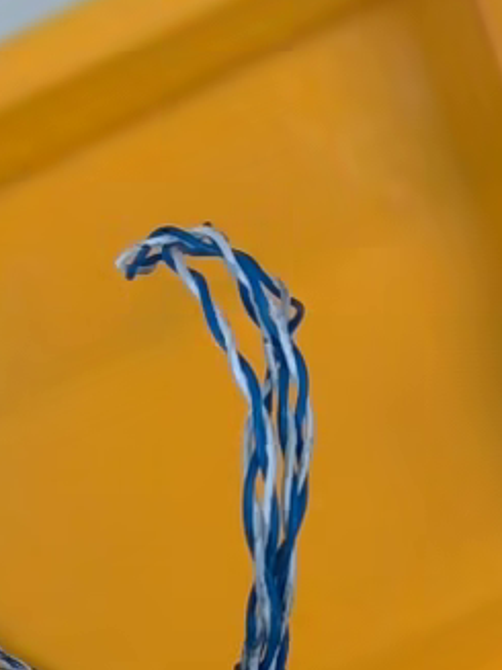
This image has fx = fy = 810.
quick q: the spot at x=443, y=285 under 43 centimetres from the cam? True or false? true
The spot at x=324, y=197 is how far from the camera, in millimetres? 284 millimetres
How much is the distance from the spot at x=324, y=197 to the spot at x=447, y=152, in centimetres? 4.5 centimetres
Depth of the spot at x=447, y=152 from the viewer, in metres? 0.287 metres
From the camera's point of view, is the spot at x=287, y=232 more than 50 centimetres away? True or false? false
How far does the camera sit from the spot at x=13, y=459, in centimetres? 28.2 centimetres
